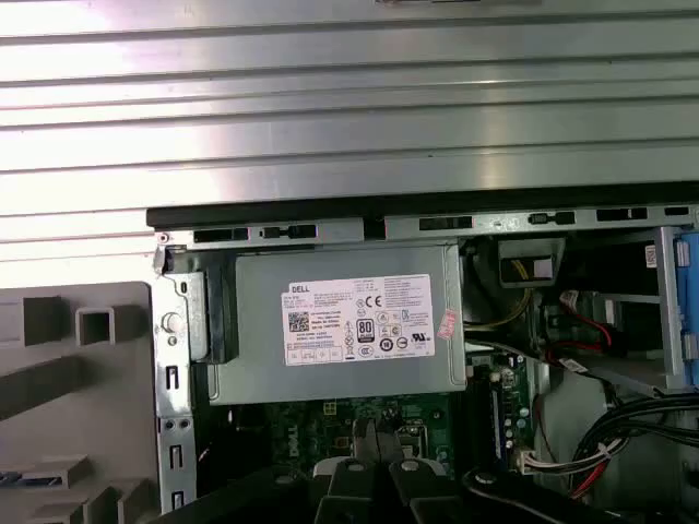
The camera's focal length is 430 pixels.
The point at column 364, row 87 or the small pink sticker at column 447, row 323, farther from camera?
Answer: The farther one is the point at column 364, row 87.
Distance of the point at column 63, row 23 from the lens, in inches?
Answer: Somewhere near 15.0 inches.
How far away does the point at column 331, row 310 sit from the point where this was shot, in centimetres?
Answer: Looks like 22.4 centimetres.
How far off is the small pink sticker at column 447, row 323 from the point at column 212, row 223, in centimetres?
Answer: 12.9 centimetres or so.
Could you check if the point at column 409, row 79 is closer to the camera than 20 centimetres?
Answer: no
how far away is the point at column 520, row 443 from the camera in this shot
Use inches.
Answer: Around 14.0 inches.
